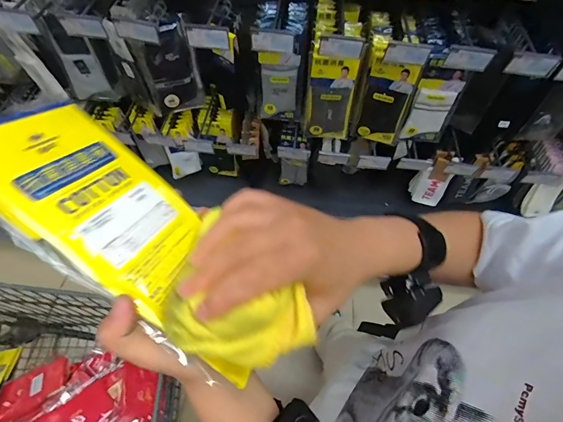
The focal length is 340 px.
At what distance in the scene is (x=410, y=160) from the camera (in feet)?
2.80

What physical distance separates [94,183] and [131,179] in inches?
1.04

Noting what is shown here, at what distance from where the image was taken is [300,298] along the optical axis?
0.21m

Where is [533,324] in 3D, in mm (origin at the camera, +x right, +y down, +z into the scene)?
(172, 77, 228)

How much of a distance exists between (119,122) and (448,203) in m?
1.08

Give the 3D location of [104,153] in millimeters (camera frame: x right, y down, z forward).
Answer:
(-132, -43, 256)

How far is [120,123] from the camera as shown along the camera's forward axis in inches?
40.14

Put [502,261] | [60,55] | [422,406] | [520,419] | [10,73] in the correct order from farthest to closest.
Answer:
[10,73], [60,55], [502,261], [422,406], [520,419]

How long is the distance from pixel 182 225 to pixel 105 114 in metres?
0.89

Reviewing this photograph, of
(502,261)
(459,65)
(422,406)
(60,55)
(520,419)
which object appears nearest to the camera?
(520,419)

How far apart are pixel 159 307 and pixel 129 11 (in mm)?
780

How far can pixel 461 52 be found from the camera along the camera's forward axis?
1.972 feet

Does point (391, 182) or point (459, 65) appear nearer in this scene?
point (459, 65)

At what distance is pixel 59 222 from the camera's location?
210 mm

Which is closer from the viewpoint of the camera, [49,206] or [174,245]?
[49,206]

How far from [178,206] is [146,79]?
66.4cm

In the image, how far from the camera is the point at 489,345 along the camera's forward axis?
0.778 feet

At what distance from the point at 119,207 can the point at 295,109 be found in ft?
2.30

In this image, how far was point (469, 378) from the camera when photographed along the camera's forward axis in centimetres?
22.9

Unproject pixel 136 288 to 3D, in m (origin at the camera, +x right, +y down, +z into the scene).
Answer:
(-0.093, 0.050, 0.220)

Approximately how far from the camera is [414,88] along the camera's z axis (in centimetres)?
73.6

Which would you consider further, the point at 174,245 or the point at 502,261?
the point at 502,261

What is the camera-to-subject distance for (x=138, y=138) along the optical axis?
1085 mm
